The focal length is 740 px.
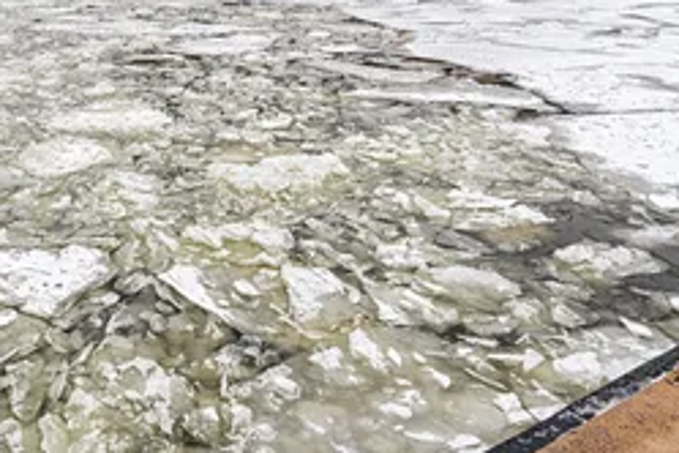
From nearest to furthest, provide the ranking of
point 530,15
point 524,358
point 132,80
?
point 524,358
point 132,80
point 530,15

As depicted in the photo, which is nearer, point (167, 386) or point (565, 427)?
point (565, 427)

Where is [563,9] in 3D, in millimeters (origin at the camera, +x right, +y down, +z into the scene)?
(5399, -5444, 19120)

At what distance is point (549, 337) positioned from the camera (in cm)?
409

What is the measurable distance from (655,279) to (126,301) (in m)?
3.04

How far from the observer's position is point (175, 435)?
312 centimetres

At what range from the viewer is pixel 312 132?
736 cm

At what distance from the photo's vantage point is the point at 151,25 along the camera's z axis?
15.2m

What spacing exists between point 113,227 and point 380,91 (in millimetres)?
5164

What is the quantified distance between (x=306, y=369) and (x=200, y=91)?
19.7 ft

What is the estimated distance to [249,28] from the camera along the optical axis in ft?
49.4

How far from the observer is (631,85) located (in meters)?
9.93

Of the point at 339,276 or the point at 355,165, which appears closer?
the point at 339,276

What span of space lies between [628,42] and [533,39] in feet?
5.00

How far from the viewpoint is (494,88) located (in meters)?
9.64

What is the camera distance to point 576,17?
57.0ft

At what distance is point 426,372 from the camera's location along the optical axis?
3.70 m

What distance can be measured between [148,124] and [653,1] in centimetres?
1823

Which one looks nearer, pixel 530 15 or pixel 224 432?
pixel 224 432

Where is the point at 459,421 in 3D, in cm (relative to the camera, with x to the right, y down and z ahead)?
(46, 79, 337)

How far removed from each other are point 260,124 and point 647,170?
3.46 m

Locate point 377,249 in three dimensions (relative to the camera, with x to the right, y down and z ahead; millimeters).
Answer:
(210, 127, 4904)

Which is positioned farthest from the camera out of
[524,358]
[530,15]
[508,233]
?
[530,15]
